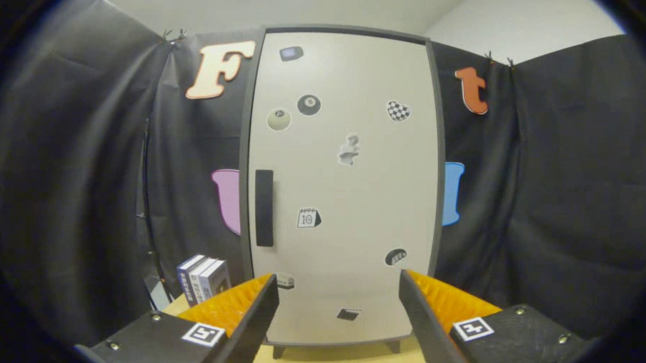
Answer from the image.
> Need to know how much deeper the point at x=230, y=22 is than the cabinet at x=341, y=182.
about 1521 mm
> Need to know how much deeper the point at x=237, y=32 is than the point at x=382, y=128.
about 434 mm
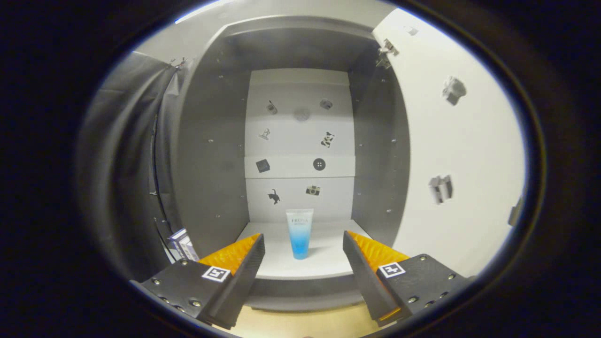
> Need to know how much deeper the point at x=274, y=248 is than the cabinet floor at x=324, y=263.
about 57 mm
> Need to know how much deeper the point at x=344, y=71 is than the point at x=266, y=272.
about 218 mm
